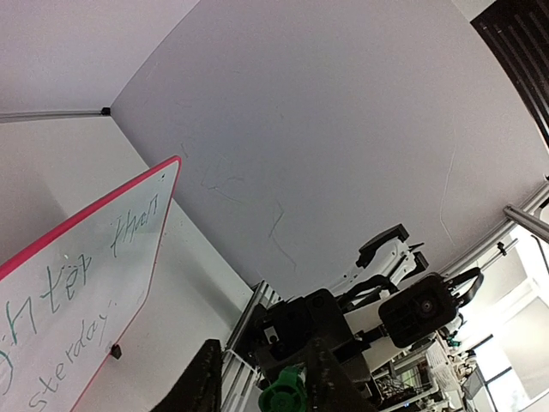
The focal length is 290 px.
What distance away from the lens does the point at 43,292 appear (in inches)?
6.46

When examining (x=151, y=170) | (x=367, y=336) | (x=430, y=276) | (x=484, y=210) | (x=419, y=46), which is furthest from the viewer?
(x=484, y=210)

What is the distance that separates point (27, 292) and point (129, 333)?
0.356 m

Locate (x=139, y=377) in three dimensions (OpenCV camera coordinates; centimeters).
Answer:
(-21.5, 29.6, 39.8)

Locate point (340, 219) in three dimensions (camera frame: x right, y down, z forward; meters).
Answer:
(0.196, 0.049, 0.761)

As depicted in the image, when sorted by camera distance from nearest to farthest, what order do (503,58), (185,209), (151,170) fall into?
(151,170) → (185,209) → (503,58)

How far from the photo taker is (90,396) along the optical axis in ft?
1.014

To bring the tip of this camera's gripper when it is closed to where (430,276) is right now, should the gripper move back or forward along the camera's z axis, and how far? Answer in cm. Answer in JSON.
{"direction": "forward", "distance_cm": 6.9}

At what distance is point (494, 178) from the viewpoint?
633 millimetres

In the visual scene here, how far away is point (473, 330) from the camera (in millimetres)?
2946

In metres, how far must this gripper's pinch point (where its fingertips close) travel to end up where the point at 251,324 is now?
0.666

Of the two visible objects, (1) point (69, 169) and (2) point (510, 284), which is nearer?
(1) point (69, 169)

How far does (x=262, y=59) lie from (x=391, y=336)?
2.361 feet

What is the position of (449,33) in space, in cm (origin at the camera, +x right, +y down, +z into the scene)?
(48.0, -44.1, 57.7)

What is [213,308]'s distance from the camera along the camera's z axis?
66.0 cm

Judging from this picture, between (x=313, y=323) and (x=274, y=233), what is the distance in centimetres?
63.1

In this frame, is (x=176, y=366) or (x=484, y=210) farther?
(x=484, y=210)

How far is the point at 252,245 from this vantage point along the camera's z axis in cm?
83.8

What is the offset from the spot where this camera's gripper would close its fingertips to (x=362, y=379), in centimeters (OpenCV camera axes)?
(5.9, 5.9, 5.8)

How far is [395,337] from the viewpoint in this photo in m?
0.168

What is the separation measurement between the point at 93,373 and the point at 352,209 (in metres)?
0.678

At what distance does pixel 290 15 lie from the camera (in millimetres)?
666

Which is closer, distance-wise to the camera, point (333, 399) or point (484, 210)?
point (333, 399)

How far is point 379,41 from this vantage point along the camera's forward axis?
633mm

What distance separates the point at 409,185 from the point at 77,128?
2.933 feet

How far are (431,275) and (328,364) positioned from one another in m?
0.125

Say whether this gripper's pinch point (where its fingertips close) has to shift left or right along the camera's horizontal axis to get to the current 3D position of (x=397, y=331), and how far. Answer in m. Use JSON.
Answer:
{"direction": "right", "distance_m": 0.086}
